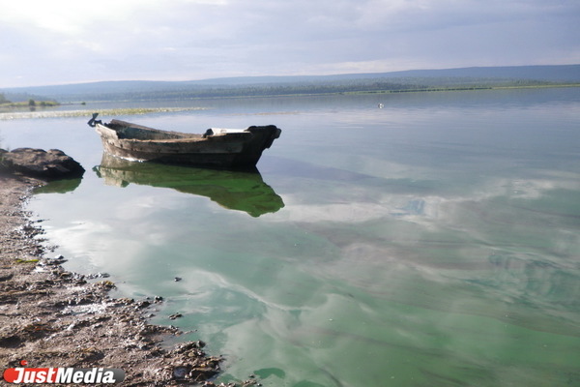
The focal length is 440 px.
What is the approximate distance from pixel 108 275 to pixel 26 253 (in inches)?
64.2

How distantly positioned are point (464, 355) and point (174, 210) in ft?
23.2

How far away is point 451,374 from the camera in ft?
12.3

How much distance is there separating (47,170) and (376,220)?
10.7m

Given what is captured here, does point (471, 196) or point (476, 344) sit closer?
point (476, 344)

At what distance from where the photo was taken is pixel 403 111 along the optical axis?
37.6 meters

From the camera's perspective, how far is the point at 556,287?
5.15 m

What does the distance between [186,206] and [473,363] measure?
7.33 meters

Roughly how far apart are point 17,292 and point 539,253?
22.4ft

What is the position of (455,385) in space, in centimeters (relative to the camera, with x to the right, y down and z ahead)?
(139, 160, 364)

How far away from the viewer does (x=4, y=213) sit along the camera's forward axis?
353 inches

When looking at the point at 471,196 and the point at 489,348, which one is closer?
the point at 489,348

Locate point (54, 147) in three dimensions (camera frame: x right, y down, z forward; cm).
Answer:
(-1191, -232, 2203)

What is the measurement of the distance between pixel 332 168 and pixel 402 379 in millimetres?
9900

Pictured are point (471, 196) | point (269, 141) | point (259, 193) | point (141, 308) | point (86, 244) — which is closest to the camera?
point (141, 308)

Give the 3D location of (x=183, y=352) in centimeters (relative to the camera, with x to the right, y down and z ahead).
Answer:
(-99, 148, 404)

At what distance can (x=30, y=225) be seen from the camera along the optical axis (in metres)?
8.32

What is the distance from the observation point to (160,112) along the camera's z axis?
56.3 meters

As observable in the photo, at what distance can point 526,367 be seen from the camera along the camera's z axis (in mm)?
3836

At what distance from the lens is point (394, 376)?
3775mm

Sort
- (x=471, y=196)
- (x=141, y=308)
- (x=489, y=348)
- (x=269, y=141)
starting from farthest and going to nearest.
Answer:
(x=269, y=141)
(x=471, y=196)
(x=141, y=308)
(x=489, y=348)

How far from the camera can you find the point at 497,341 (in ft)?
13.9

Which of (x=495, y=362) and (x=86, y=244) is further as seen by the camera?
(x=86, y=244)
